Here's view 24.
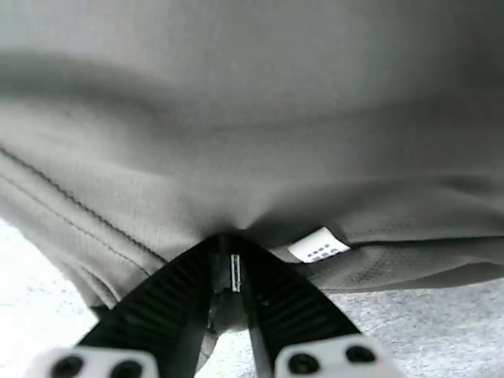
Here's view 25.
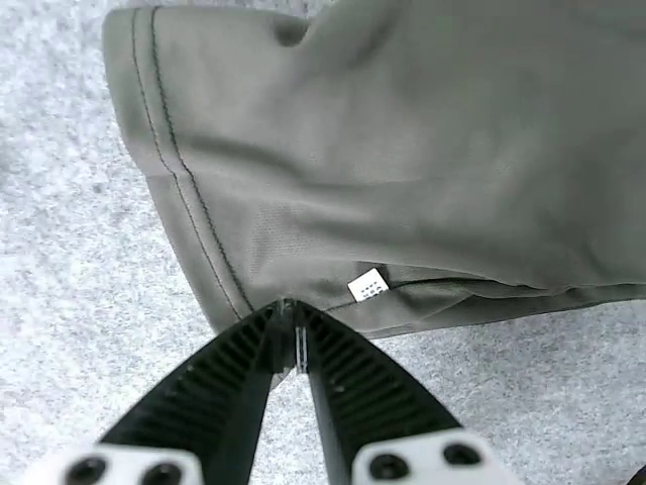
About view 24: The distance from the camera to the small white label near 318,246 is 0.145 m.
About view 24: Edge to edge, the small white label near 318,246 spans 0.020 m.
